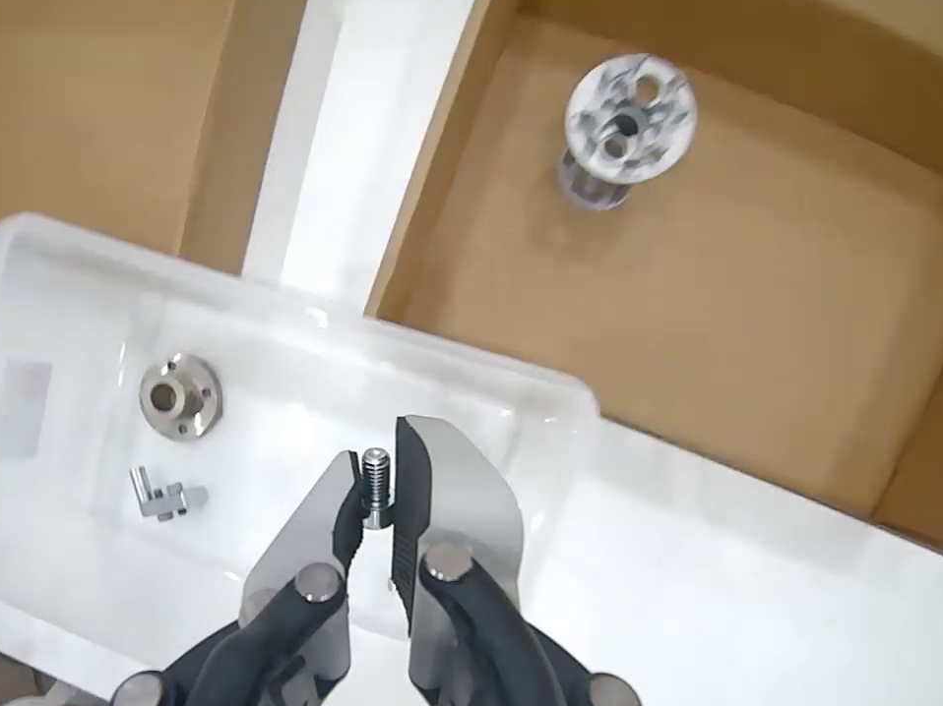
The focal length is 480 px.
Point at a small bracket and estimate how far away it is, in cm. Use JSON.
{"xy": [165, 499], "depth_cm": 31.6}
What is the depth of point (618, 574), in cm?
29.6
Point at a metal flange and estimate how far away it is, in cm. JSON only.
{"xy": [180, 396], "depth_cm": 29.3}
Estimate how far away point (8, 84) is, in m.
0.317
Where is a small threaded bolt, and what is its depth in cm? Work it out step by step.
Location: (377, 479)
Endpoints: (376, 447), (376, 529)
Size in the image = 529 - 447 = 82 px
Physical size: about 2.0 cm
Distance from the camera = focal length * physical size / size in the image = 480 * 2.0 / 82 = 11.7 cm
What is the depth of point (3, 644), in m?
0.360
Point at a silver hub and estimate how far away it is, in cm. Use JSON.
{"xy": [630, 124], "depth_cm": 21.7}
